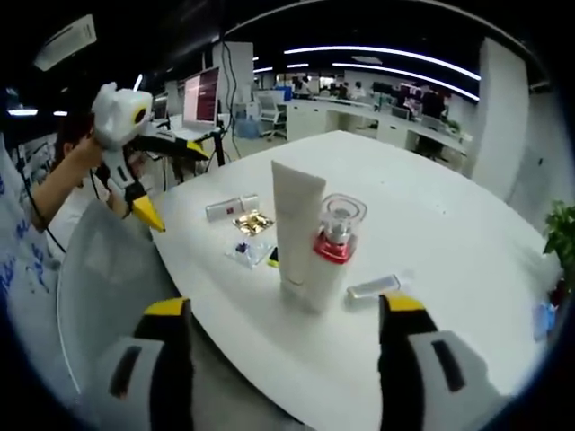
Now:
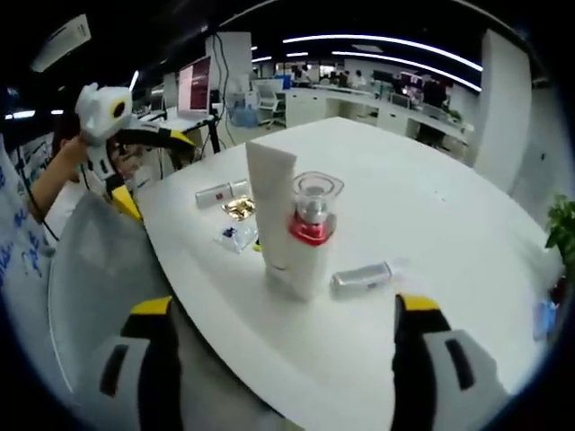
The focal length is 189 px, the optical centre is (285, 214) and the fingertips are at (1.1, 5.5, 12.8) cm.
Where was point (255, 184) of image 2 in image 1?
[280, 204]
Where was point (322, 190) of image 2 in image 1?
[349, 214]
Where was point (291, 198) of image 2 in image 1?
[318, 220]
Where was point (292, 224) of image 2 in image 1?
[316, 243]
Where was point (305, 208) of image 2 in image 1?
[330, 229]
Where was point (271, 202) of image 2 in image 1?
[296, 222]
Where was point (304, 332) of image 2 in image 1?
[317, 342]
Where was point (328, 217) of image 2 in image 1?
[350, 238]
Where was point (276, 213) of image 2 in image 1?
[300, 232]
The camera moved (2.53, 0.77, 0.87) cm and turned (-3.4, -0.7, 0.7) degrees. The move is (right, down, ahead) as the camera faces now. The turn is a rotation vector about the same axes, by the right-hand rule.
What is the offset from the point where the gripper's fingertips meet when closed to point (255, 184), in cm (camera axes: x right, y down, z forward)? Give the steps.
Match in image 1: (280, 204)
Lens distortion: small
Corrected for the turn = (280, 204) rotated by (3.4, 0.7, -0.7) degrees = (282, 193)
Disparity in x = 282 - 255 = 27 px
Pixels from centre = 282 - 285 = -3 px
Depth = (focal length * move right - pixels from centre * move ahead) / disparity = (189 * 2.53 - (-3) * 0.87) / 27 = (478.17 - (-2.61)) / 27 = 480.78 / 27 = 17.8 cm
Right of the camera = (x - centre x) * depth / focal length = (255 - 285) * 17.8 / 189 = -2.8 cm
Down from the camera = (y - centre y) * depth / focal length = (184 - 214) * 17.8 / 189 = -2.8 cm
From the fingertips = (right, down, depth) - fingertips = (-2.8, -2.8, 17.8) - (1.1, 5.5, 12.8) = (-3.9, -8.3, 5.0) cm
Would the fingertips close on that exact spot? no
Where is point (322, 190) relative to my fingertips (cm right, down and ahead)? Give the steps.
Match in image 1: (349, 214)
Lens distortion: small
Corrected for the turn = (349, 214) rotated by (3.4, 0.7, -0.7) degrees = (352, 202)
Disparity in x = 352 - 322 = 30 px
Pixels from centre = 352 - 285 = 67 px
Depth = (focal length * move right - pixels from centre * move ahead) / disparity = (189 * 2.53 - 67 * 0.87) / 30 = (478.17 - 58.29) / 30 = 419.88 / 30 = 14.0 cm
Right of the camera = (x - centre x) * depth / focal length = (322 - 285) * 14.0 / 189 = 2.7 cm
Down from the camera = (y - centre y) * depth / focal length = (190 - 214) * 14.0 / 189 = -1.8 cm
From the fingertips = (right, down, depth) - fingertips = (2.7, -1.8, 14.0) - (1.1, 5.5, 12.8) = (1.6, -7.3, 1.2) cm
Would the fingertips close on that exact spot? no
